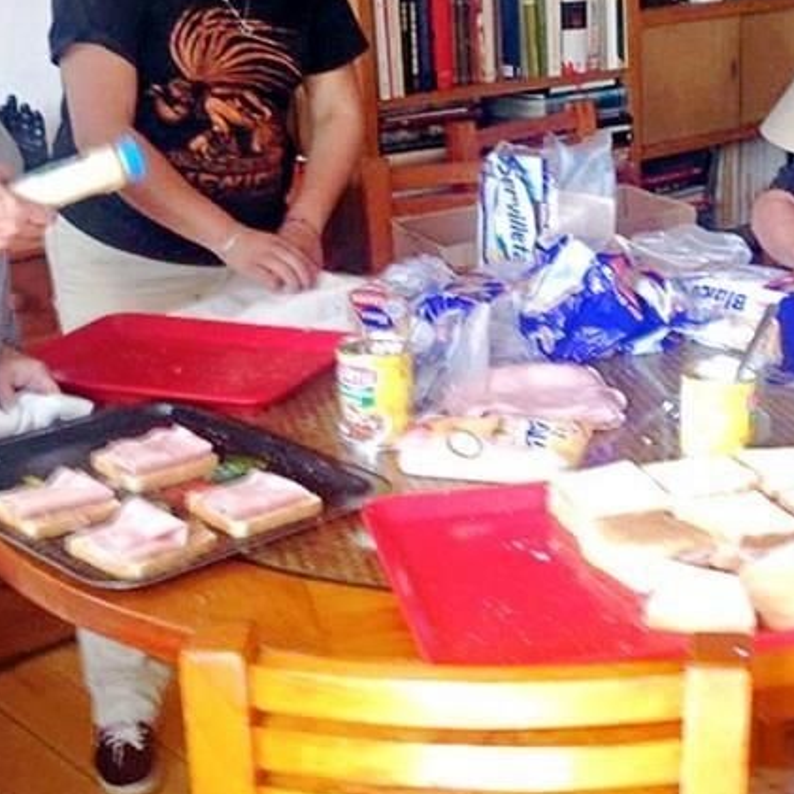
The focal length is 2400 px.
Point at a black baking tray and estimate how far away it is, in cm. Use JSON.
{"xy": [129, 423], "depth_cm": 211.4}
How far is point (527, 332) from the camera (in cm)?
229.4
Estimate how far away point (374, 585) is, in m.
1.85
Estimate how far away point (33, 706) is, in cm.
283.3
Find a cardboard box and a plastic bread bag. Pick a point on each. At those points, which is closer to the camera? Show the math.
Cardboard box: at (464, 225), depth: about 299.5 cm
Plastic bread bag: at (793, 332), depth: about 226.2 cm
Compare the depths: 226.2 < 299.5
Answer: plastic bread bag
